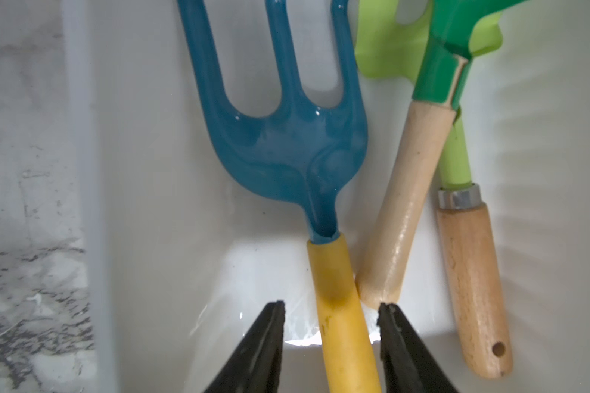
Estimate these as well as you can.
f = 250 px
hey, is the gripper to the right of the green rake near (x=406, y=197) right now? True or false?
Answer: False
Quick check: if the gripper pushes 0.05 m straight ahead, do the fingertips stop short of the green rake near (x=406, y=197)? True or false?
Answer: False
The gripper should line up with the lime rake near (x=469, y=274); which way should it move sideways?
Answer: right
If the robot picked up the green rake near (x=406, y=197), which way would it have to carry it in the image to reach the lime rake near (x=469, y=274), down or up?
Answer: down
